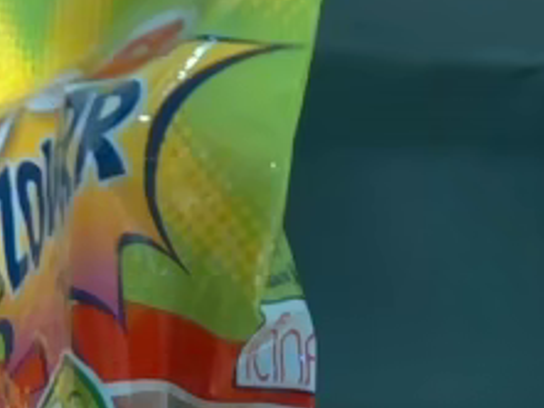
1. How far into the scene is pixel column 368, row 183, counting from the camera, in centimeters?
36.4
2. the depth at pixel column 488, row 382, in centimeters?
35.6
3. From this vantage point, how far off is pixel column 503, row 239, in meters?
0.378
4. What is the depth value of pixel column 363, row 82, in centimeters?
31.9
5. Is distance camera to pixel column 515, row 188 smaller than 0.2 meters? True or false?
false
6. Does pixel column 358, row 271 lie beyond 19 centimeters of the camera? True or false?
true
